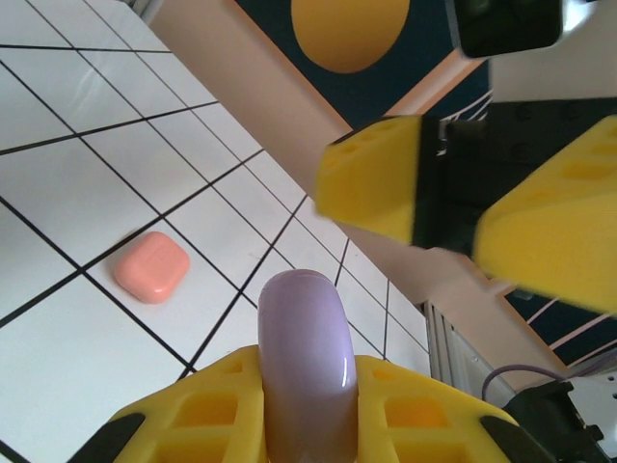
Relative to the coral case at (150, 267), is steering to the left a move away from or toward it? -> Toward
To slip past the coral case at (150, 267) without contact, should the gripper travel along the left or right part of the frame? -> Right
